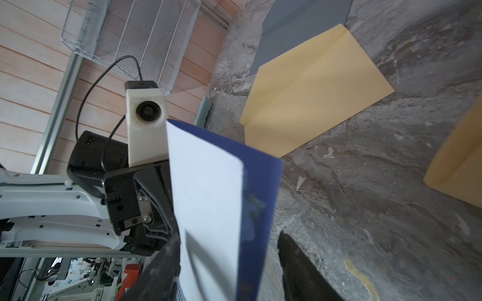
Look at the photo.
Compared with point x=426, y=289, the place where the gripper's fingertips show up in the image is higher.
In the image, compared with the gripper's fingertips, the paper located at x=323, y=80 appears higher.
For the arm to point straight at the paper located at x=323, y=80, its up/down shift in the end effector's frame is 6 cm up.
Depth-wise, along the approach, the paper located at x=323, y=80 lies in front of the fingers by 19 cm.
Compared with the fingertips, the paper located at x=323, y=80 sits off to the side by 13 cm to the right.
